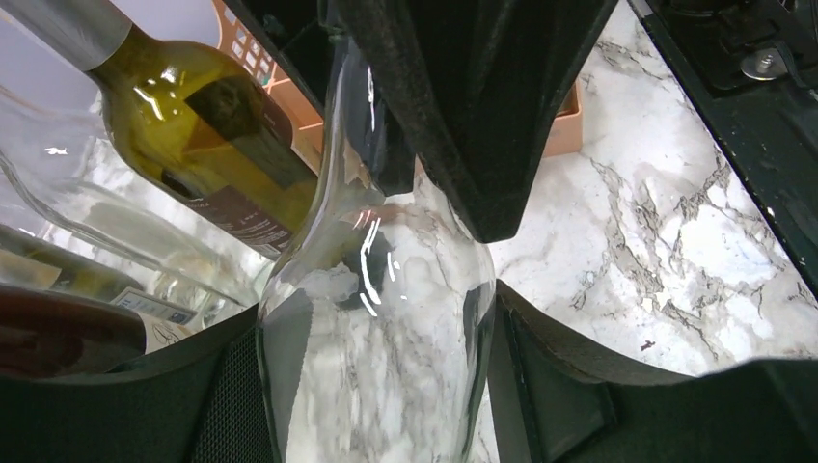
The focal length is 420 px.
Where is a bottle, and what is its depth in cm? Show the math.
Position in the image: (200, 130)
Edge pixels: (121, 156), (197, 43)
Size in pixels = sqrt((197 - 121)^2 + (156 - 43)^2) = 136 px
Real size: about 6.3 cm
Distance from the camera = focal length * real size / size in pixels = 420 * 6.3 / 136 = 19.5 cm
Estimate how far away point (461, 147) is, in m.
0.076
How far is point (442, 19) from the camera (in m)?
0.064
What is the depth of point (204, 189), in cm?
20.4
